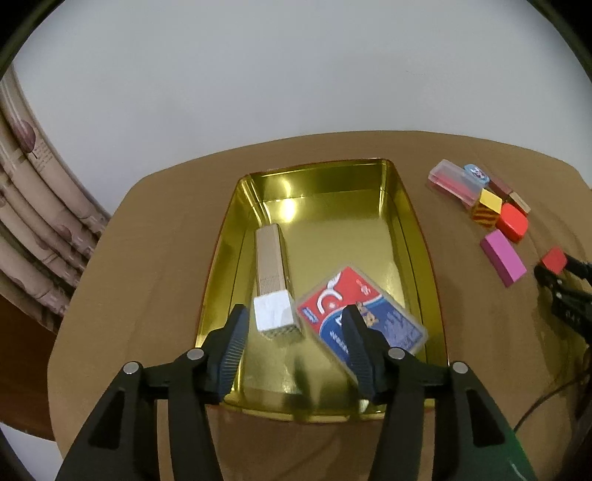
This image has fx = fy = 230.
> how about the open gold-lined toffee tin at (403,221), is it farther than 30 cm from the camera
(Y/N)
N
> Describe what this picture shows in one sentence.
A black two-fingered gripper is over a shiny gold container holding a long block and a flat red-and-blue case, with small colourful items and another black gripper at the right of a brown table.
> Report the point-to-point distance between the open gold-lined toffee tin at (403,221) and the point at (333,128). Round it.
It's about 24 cm.
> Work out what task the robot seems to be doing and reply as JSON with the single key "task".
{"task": "moving small objects into or out of a gold container"}
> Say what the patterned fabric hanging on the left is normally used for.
Covering a window
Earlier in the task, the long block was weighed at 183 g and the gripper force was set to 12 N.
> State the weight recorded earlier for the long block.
183 g
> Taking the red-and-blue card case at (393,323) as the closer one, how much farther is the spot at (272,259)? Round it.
It's 7 cm deeper.
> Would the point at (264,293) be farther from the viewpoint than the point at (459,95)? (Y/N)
N
